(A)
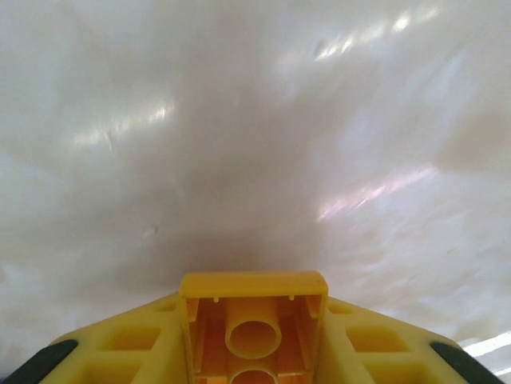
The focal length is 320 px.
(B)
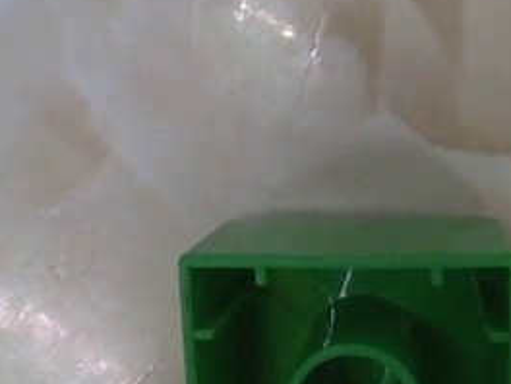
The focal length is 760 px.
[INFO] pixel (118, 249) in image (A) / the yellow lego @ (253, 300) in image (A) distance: 0.05 metres
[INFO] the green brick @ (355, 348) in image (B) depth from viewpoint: 0.07 metres
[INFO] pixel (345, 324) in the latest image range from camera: 0.08 metres
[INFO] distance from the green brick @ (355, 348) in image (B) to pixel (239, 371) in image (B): 0.02 metres
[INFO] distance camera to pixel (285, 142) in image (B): 0.09 metres
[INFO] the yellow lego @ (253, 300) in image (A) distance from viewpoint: 0.08 metres
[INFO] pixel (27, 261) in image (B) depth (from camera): 0.10 metres
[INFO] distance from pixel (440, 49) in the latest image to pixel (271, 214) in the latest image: 0.03 metres
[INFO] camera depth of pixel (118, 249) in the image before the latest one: 0.10 metres
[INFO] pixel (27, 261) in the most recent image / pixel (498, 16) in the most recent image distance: 0.07 metres
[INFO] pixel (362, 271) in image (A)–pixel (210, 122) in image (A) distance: 0.07 metres
